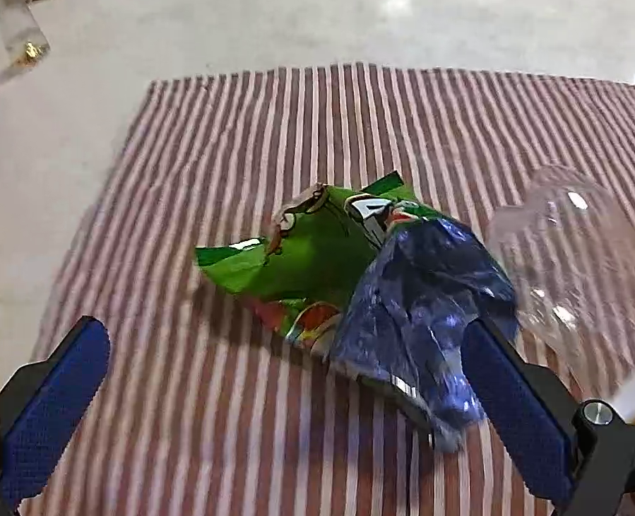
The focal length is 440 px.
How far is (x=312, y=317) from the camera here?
17.1 cm

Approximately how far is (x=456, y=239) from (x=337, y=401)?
0.082 meters

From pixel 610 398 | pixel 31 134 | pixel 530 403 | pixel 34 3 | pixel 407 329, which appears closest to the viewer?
pixel 530 403

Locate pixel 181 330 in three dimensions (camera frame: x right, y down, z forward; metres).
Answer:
(-0.060, 0.034, 0.188)

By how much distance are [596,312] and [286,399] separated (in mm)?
145

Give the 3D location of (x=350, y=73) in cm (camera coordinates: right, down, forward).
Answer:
(2.5, -13.0, 28.8)

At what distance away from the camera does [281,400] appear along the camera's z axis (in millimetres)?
167

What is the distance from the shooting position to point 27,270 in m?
0.212

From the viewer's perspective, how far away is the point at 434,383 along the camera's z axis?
0.131 metres

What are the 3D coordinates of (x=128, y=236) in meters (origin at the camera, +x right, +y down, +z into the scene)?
(-0.101, -0.010, 0.220)

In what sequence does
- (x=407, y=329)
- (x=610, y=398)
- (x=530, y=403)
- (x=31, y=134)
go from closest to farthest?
(x=530, y=403) → (x=407, y=329) → (x=610, y=398) → (x=31, y=134)

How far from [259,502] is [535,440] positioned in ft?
0.354

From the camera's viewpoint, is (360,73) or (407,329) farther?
(360,73)

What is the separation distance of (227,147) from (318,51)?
12.2cm

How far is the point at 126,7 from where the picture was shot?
1.364ft

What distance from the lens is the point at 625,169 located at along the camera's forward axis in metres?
0.219

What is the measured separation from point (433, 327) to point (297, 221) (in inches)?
2.64

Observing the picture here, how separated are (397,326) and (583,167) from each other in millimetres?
180

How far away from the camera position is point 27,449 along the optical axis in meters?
0.065

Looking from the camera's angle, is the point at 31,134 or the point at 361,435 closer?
the point at 361,435

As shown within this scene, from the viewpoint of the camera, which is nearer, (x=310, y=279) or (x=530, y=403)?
(x=530, y=403)

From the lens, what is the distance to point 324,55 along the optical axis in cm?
30.5

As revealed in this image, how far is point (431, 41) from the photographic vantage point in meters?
0.309
